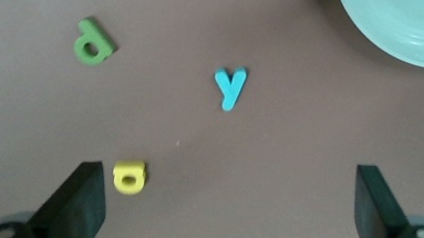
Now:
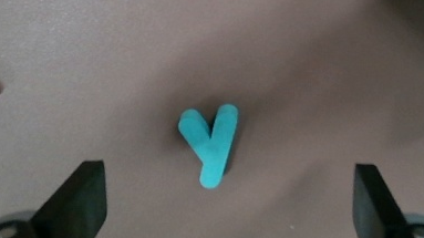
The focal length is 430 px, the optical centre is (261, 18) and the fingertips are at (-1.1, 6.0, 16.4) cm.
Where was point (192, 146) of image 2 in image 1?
[220, 88]
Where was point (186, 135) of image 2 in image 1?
[218, 82]
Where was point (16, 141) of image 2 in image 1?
[123, 76]
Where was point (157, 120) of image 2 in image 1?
[202, 71]
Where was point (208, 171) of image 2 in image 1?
[227, 101]
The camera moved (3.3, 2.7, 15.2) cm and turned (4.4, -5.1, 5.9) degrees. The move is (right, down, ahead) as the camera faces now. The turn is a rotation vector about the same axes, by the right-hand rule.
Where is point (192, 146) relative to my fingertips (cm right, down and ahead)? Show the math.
Match in image 1: (220, 88)
Lens distortion: small
Without the rotation = (220, 88) rotated by (-4.4, 5.1, -5.9) degrees = (267, 124)
Disparity in x = 267 − 192 = 75 px
Pixels from centre = 267 − 261 = 6 px
Depth = (focal length × move right − pixels from centre × move ahead) ÷ disparity = (430 × 3.3 − 6 × 15.2) ÷ 75 = (1419 − 91.2) ÷ 75 = 1327.8 ÷ 75 = 17.7 cm
Right of the camera = (x − centre x) × depth ÷ focal length = (192 − 261) × 17.7 ÷ 430 = -2.8 cm
Down from the camera = (y − centre y) × depth ÷ focal length = (146 − 18) × 17.7 ÷ 430 = 5.3 cm
Offset = (right, down, depth) − fingertips = (-2.8, 5.3, 17.7) − (-1.1, 6.0, 16.4) = (-1.7, -0.7, 1.3) cm
Would closing now pinch that exact spot? maybe
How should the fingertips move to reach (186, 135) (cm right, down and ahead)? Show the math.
Match in image 1: (218, 82)
Lens distortion: small
Without the rotation = (218, 82) rotated by (-4.4, 5.1, -5.9) degrees = (265, 118)
Disparity in x = 265 − 186 = 79 px
Pixels from centre = 265 − 261 = 4 px
Depth = (focal length × move right − pixels from centre × move ahead) ÷ disparity = (430 × 3.3 − 4 × 15.2) ÷ 79 = (1419 − 60.8) ÷ 79 = 1358.2 ÷ 79 = 17.2 cm
Right of the camera = (x − centre x) × depth ÷ focal length = (186 − 261) × 17.2 ÷ 430 = -3.0 cm
Down from the camera = (y − centre y) × depth ÷ focal length = (135 − 18) × 17.2 ÷ 430 = 4.7 cm
Offset = (right, down, depth) − fingertips = (-3.0, 4.7, 17.2) − (-1.1, 6.0, 16.4) = (-1.9, -1.3, 0.8) cm
Would closing now pinch that exact spot? maybe
